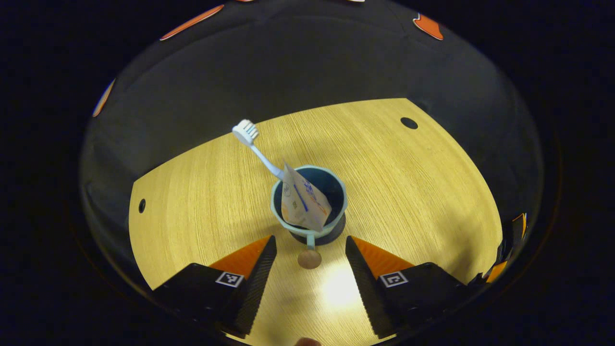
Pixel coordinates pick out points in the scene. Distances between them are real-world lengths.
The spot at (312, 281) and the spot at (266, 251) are 18.1 cm apart.
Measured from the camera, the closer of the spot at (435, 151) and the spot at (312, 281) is the spot at (312, 281).
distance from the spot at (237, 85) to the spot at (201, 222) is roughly 37.4 cm
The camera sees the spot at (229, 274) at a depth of 6.6 cm.
